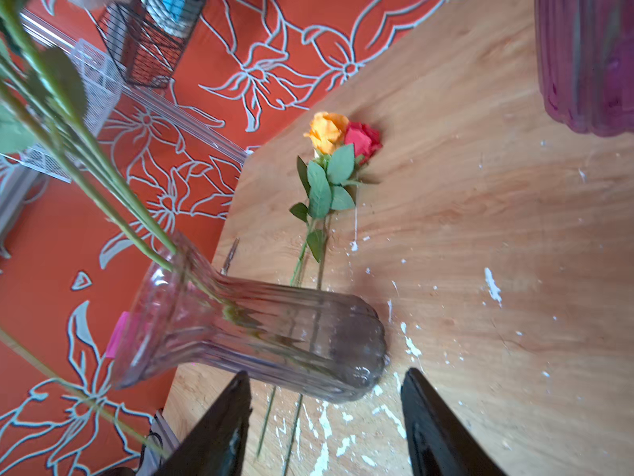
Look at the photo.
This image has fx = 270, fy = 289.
Relative to my gripper, is the small red rose on the left or the right?
right

To have my jaws aim straight at the small red rose, which way in my camera view: up or down?
up

What advance is still needed to bring the fingertips level with the vase located at <304, 339>? (in centimetres) Number only.
9.6

For alignment with the vase located at <304, 339>, would you move the gripper left or right?
left

Teleop check — nudging the hand 80 cm forward, would it still be short of the small red rose? Answer yes or no.
no

